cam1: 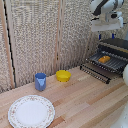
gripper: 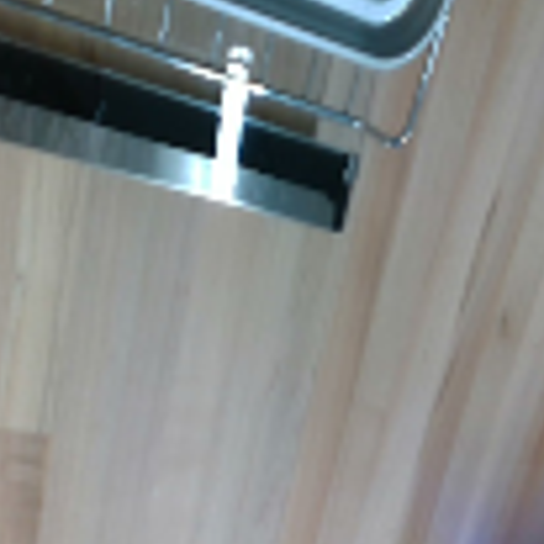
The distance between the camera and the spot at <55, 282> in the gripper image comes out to 0.376 meters.
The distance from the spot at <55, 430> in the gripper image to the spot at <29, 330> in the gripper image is 0.055 meters.
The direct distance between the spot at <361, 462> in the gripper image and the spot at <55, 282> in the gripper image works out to 0.244 meters.
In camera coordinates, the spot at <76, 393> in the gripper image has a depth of 0.403 meters.
